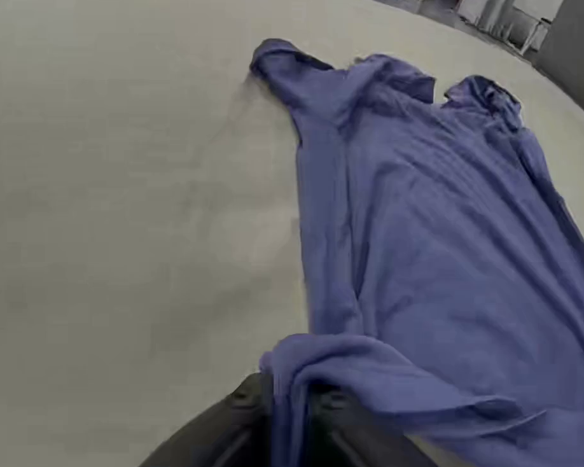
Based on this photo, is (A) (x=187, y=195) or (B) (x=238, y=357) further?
(A) (x=187, y=195)

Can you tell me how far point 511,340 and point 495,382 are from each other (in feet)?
0.131

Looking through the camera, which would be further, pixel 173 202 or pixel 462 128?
pixel 462 128

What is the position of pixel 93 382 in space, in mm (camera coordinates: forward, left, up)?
(154, 99, -75)

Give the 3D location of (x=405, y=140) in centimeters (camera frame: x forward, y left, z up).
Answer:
(37.5, -12.4, 10.1)

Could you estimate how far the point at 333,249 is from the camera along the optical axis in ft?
0.816

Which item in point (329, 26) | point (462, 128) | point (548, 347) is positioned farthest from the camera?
point (329, 26)

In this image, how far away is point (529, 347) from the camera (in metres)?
0.234

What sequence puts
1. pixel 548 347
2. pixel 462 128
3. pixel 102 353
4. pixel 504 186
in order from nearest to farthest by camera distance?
1. pixel 102 353
2. pixel 548 347
3. pixel 504 186
4. pixel 462 128

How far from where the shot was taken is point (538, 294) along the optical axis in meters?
0.272

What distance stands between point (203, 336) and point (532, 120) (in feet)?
2.415

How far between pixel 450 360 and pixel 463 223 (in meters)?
0.135

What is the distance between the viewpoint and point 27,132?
25.7cm

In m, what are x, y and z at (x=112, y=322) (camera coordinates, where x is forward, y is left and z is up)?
(0.178, 0.097, -0.049)

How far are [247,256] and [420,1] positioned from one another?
295.83 inches

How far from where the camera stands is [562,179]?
1.474ft

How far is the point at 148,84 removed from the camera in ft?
1.132

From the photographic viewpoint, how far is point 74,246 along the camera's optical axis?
0.200 meters

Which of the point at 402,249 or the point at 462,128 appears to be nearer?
the point at 402,249

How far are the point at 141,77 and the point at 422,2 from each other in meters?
7.288

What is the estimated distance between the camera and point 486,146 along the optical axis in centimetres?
41.5

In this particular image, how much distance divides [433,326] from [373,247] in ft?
0.234

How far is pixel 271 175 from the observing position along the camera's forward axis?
0.288m
